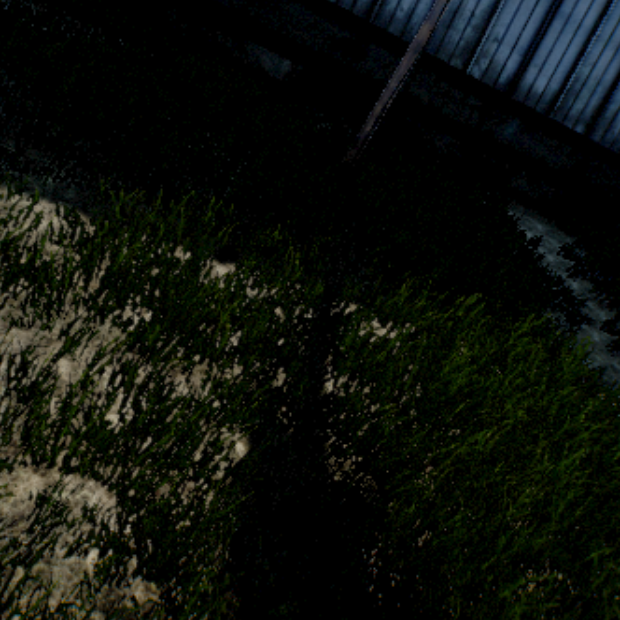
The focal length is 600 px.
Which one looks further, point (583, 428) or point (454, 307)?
point (454, 307)

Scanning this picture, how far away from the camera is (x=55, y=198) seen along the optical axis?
5.89 m

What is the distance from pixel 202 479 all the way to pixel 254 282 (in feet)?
8.14

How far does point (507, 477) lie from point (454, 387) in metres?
1.07

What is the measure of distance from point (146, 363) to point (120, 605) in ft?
5.75

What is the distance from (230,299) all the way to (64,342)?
1.85m

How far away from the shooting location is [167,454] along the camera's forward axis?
4073mm

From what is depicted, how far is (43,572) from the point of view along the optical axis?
3284 mm

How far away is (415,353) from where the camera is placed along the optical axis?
253 inches

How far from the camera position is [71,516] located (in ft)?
11.8

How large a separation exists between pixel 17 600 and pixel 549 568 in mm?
4234

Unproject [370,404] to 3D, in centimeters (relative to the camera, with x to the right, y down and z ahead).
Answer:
(53, 82, 555)

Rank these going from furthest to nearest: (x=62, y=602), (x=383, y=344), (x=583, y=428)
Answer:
(x=583, y=428), (x=383, y=344), (x=62, y=602)

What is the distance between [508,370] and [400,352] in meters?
1.32

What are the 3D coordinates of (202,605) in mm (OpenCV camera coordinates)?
(-570, 1516, 3251)

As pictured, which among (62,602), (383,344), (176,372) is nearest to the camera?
(62,602)

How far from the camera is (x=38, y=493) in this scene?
137 inches

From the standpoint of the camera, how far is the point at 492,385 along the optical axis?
664cm

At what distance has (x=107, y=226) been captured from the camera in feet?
17.2

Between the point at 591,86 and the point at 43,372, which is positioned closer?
the point at 43,372

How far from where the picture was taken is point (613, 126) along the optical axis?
1677 cm

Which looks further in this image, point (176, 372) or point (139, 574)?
point (176, 372)

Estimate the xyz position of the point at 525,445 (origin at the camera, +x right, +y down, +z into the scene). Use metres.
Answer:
(2.14, 1.32, 6.28)
